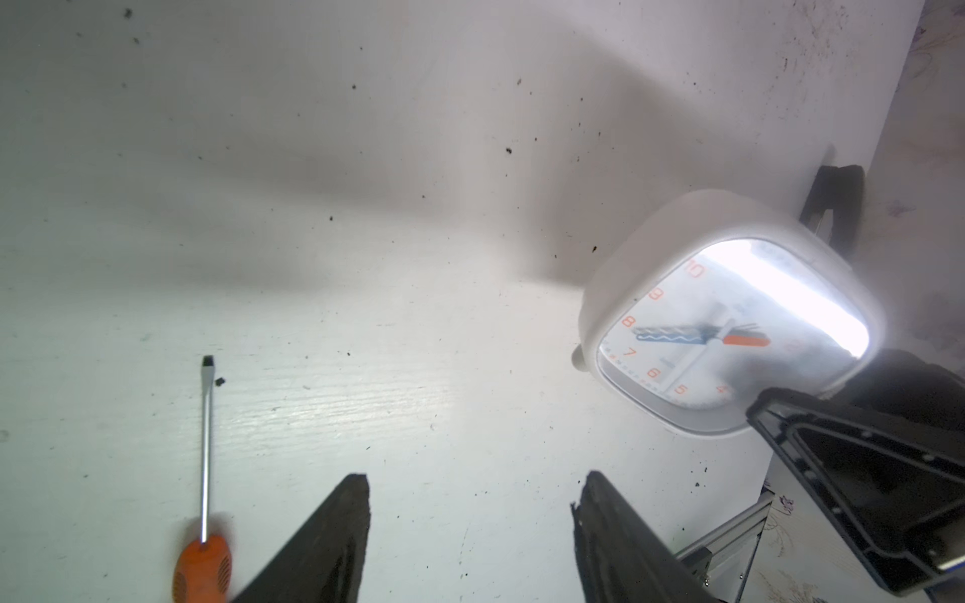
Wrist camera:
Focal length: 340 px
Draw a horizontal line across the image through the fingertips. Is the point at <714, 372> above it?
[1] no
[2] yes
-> [2] yes
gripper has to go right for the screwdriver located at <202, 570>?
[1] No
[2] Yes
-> [1] No
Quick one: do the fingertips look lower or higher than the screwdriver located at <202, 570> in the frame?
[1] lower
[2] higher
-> [2] higher
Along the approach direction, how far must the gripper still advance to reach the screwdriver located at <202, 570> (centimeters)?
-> 1.1 cm
